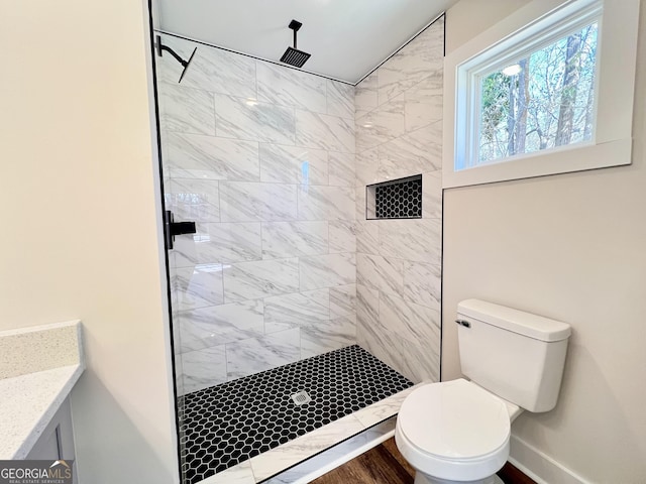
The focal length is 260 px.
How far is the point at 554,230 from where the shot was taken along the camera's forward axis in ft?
3.81

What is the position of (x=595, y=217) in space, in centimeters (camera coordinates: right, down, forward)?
(110, -10, 104)

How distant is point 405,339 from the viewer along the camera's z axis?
201cm

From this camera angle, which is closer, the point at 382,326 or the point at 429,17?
the point at 429,17

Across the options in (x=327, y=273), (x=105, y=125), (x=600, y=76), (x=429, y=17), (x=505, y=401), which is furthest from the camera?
(x=327, y=273)

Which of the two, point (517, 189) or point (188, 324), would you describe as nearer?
point (517, 189)

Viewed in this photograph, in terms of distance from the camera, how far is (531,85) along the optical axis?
1329mm

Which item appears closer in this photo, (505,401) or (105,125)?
(105,125)

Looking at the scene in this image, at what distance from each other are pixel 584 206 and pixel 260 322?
81.2 inches

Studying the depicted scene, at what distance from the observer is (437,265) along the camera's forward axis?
1.73 metres

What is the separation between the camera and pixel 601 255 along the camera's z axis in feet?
3.39

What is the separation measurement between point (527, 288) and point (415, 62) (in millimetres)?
1616

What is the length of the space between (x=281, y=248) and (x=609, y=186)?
1.89m

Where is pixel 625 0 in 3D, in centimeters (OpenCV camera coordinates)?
(108, -86, 92)

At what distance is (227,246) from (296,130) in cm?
111

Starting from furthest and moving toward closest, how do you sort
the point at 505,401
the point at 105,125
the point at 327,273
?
the point at 327,273, the point at 505,401, the point at 105,125

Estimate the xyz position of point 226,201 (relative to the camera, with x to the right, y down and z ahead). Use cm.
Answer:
(-73, -31, 195)

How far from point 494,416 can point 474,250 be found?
2.66 ft

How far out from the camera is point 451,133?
157 cm

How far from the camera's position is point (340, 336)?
8.16ft

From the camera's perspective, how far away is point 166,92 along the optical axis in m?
1.71

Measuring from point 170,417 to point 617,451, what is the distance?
5.51 ft

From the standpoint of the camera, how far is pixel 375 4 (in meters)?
1.52
